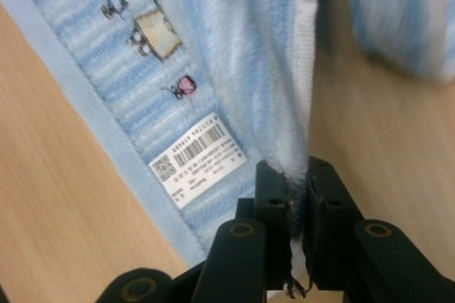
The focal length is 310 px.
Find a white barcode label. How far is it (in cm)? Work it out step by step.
Position in the image: (197, 168)
Opposite edges: (162, 186), (230, 136)
Size in pixels = sqrt((230 - 162)**2 + (186 - 136)**2) = 84 px
Physical size ~ 4.1 cm
Depth = focal length * physical size / size in pixels = 310 * 4.1 / 84 = 15.1 cm
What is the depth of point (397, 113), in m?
0.140
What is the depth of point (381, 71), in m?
0.139
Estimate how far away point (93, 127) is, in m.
0.147
